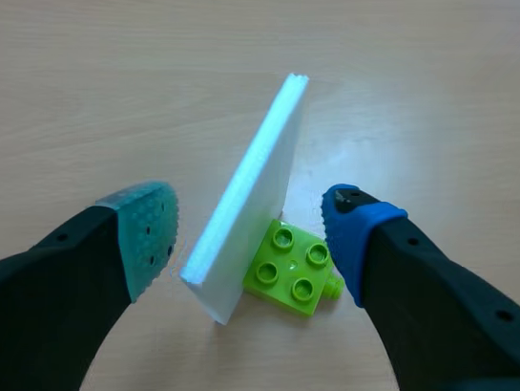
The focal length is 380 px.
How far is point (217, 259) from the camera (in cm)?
8.6
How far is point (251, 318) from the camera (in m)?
0.169
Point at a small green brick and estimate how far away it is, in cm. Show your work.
Position in the image: (288, 269)
Opposite edges: (283, 306), (314, 234)
Apparent size = sqrt((314 - 283)^2 + (306 - 234)^2) = 78 px
True size ≈ 3.3 cm
Depth = focal length * true size / apparent size = 380 * 3.3 / 78 = 16.1 cm
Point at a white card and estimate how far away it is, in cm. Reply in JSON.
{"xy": [250, 185], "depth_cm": 8.9}
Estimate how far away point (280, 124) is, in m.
0.095
